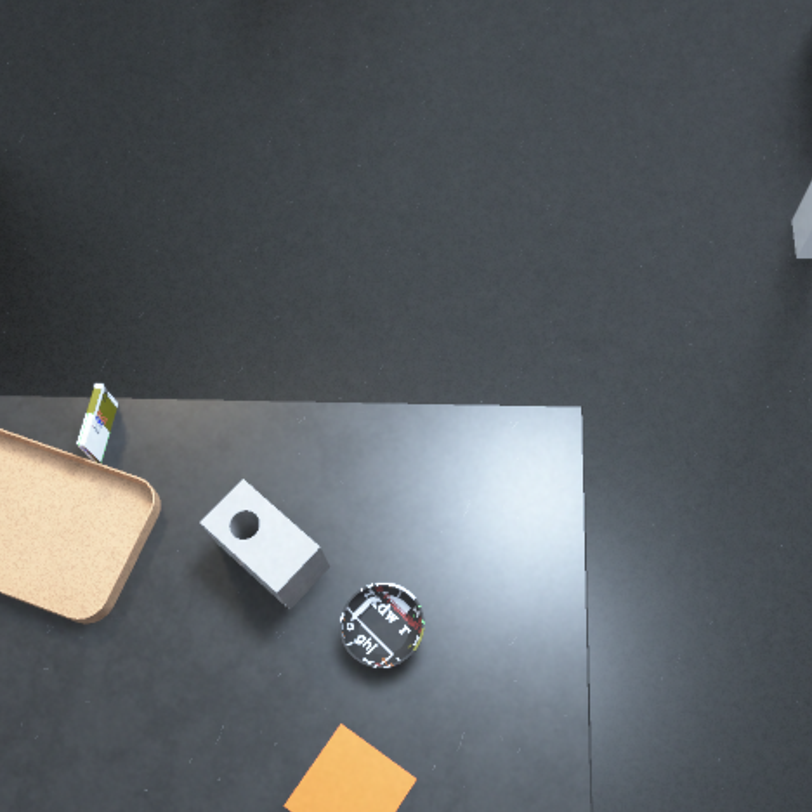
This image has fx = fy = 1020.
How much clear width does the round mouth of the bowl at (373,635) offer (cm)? 7.9
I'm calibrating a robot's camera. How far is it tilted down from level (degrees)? 66
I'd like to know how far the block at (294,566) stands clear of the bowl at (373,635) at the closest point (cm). 4.4
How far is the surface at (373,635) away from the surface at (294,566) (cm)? 11.3
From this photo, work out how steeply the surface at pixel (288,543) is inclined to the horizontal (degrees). 0
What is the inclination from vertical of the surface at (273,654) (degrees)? 90
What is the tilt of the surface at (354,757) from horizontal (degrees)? 0
